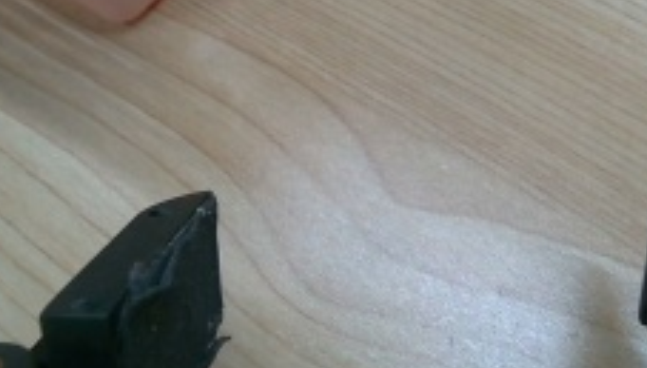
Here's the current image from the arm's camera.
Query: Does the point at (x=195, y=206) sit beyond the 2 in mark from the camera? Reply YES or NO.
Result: YES
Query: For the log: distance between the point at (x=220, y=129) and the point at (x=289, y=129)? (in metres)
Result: 0.015 m
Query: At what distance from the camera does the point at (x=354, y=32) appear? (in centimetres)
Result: 14.4 cm
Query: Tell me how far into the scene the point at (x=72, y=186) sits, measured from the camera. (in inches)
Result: 5.4 in
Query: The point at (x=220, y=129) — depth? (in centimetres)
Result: 13.9 cm
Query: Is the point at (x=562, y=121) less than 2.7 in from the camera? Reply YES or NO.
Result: NO
